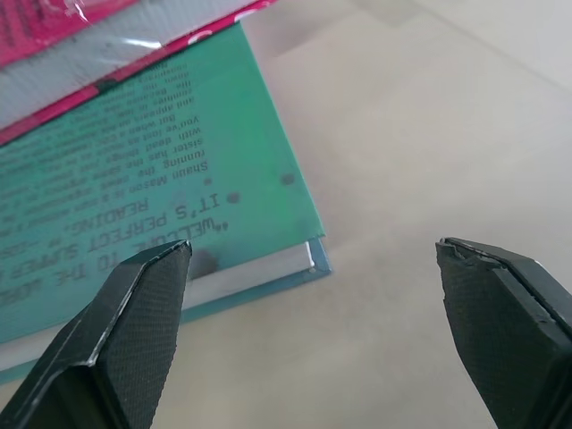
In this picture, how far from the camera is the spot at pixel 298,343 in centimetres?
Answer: About 12.8 centimeters.
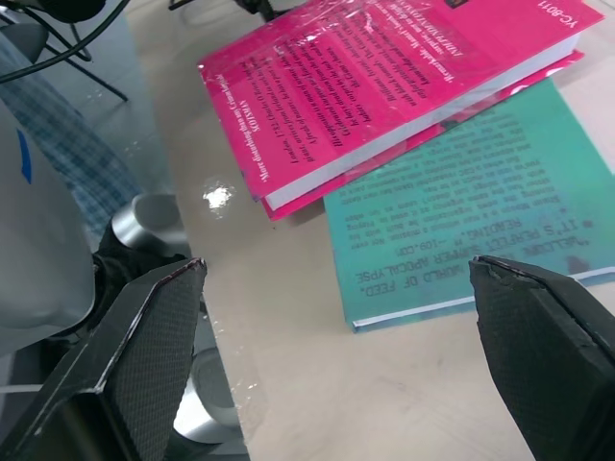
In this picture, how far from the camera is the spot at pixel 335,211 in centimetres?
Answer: About 25.0 centimeters.
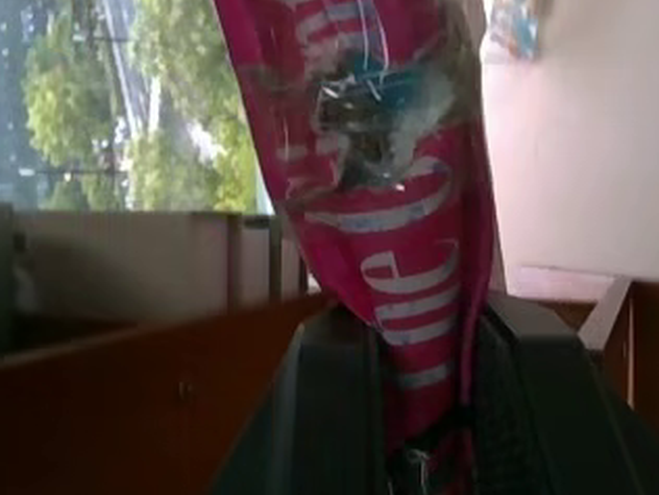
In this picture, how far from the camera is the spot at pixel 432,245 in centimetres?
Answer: About 8.3 centimeters.
